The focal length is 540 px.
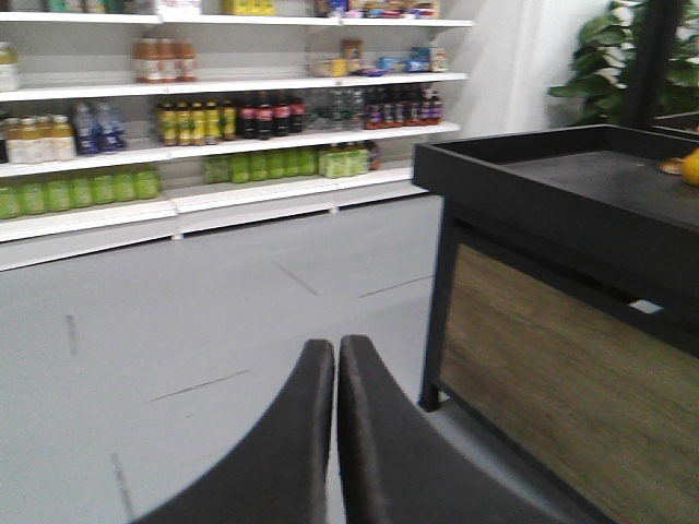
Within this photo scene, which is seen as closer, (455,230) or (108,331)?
(455,230)

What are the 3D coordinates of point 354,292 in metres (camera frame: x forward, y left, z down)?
(2.182, -0.073, 0.214)

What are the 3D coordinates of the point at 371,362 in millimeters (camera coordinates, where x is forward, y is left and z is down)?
(117, -8, 27)

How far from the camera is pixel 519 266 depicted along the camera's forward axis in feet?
3.772

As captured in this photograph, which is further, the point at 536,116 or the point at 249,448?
the point at 536,116

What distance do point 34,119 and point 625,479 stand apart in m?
2.411

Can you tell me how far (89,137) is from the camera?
242.9 centimetres

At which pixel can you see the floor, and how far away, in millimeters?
(165, 317), 1972 millimeters

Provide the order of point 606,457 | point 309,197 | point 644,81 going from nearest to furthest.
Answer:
1. point 606,457
2. point 644,81
3. point 309,197

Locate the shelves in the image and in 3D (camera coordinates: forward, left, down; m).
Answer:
(220,121), at (2.794, 0.601, -0.609)

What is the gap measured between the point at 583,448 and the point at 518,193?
1.715 feet

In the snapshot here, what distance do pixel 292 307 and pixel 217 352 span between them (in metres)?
0.373

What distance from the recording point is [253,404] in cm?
153.0

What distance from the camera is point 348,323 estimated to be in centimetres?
195.6

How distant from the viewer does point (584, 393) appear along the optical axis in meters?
1.058

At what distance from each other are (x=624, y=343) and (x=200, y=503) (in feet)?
3.464

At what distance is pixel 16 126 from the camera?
7.389ft

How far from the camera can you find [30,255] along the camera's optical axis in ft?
7.702

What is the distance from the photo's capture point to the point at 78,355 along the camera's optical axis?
68.68 inches
